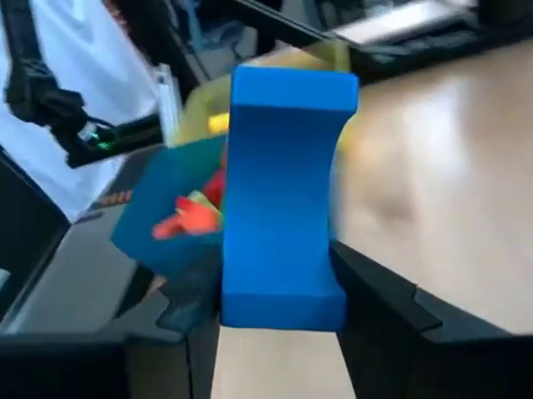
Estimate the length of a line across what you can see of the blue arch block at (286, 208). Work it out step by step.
Real span ≈ 6.0 cm
Opposite edges: (280, 330), (295, 68)
Span in the image = √((295 − 280)² + (330 − 68)²) = 262 px
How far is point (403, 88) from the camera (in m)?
0.38
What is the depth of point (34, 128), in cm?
217.4
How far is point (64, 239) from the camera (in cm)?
226.8
